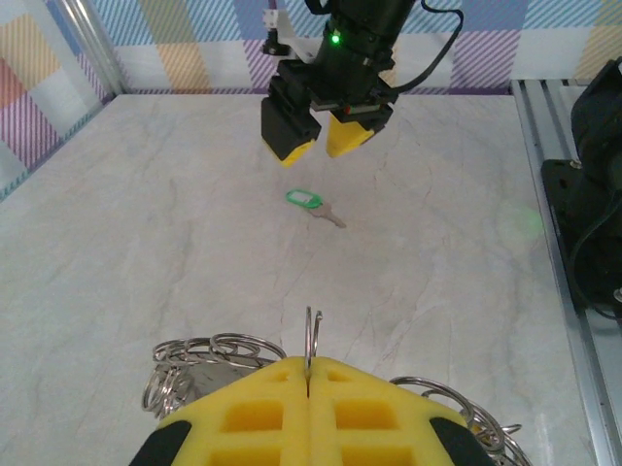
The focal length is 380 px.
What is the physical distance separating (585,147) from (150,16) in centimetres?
69.5

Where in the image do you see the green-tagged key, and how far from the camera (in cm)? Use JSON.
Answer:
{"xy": [313, 204], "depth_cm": 45.5}

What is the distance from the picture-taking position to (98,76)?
0.742 m

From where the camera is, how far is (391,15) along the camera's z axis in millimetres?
269

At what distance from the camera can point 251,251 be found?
1.376ft

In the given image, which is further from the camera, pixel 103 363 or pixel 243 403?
pixel 103 363

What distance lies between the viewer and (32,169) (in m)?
0.628

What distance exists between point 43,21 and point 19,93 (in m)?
0.136

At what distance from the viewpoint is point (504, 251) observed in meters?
0.376

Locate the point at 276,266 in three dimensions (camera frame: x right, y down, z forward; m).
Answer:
(-0.030, 0.034, 0.401)

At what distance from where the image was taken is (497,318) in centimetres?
33.0

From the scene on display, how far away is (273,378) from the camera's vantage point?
0.079 metres

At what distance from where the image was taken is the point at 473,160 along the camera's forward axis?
1.558 ft

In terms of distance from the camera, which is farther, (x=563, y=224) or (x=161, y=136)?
(x=161, y=136)

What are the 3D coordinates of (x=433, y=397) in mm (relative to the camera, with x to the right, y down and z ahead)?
(99, 127, 294)

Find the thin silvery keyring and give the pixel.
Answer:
(311, 336)

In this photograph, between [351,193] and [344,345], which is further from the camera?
[351,193]

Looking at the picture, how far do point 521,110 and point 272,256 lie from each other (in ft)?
1.360

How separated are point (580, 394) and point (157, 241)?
0.429 meters
